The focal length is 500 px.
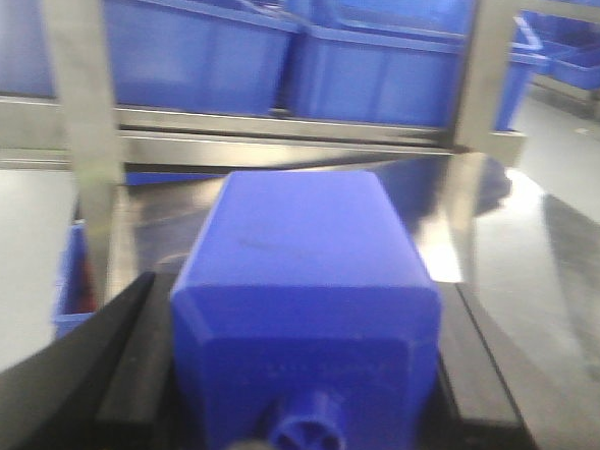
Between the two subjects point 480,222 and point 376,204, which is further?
point 480,222

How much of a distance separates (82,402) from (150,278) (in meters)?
0.043

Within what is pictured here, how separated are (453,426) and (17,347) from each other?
1600 millimetres

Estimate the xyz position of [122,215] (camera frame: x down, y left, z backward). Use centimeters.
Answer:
(-1.2, 22.5, -63.6)

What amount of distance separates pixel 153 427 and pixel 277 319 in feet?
0.074

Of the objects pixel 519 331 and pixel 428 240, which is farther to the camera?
pixel 428 240

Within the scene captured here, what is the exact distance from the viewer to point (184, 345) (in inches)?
3.11

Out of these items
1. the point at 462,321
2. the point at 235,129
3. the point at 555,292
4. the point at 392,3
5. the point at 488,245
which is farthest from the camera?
the point at 392,3

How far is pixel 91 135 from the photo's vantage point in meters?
0.658

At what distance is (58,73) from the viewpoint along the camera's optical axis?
2.004 ft

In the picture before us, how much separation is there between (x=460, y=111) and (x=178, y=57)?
0.473 meters

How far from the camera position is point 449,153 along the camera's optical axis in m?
0.886

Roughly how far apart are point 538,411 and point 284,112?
0.851m

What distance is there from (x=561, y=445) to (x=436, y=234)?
22.77 inches

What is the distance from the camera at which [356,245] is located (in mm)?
90

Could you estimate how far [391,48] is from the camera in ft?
2.711

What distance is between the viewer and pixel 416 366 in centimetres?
8.0

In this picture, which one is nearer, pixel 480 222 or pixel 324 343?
pixel 324 343

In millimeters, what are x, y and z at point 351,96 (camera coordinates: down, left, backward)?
(-219, -88, -851)

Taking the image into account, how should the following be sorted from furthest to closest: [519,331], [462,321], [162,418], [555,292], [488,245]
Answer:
[488,245] → [555,292] → [519,331] → [462,321] → [162,418]

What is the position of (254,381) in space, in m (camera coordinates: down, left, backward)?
(0.024, 0.007, -0.079)

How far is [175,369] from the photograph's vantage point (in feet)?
0.277

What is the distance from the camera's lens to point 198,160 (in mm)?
743
